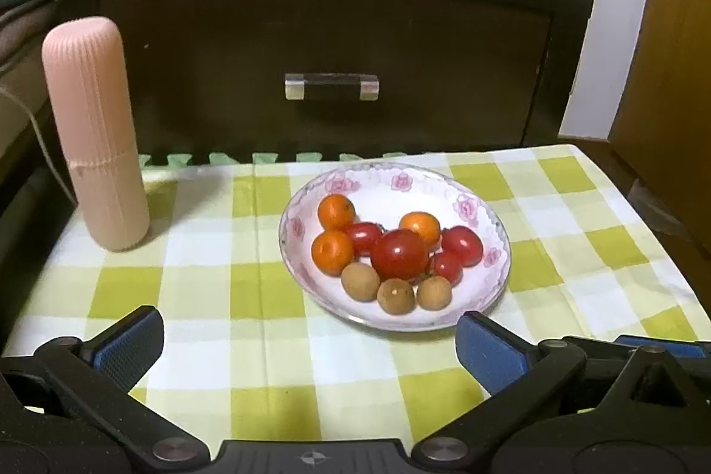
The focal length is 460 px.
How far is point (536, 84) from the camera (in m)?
0.43
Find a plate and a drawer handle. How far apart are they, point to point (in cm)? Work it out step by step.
Plate: pixel (382, 190), depth: about 40.7 cm
Drawer handle: pixel (298, 85), depth: about 41.1 cm
Gap in the image plane: about 12.3 cm
Depth gap = 41.1 - 40.7 = 0.4 cm
Straight-line distance = sqrt(gap in the image plane^2 + depth gap^2) = sqrt(12.3^2 + 0.4^2) = 12.3 cm
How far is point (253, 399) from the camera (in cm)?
26.8
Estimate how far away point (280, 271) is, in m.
0.35
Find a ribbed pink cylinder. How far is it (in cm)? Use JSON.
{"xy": [82, 52], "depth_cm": 25.0}
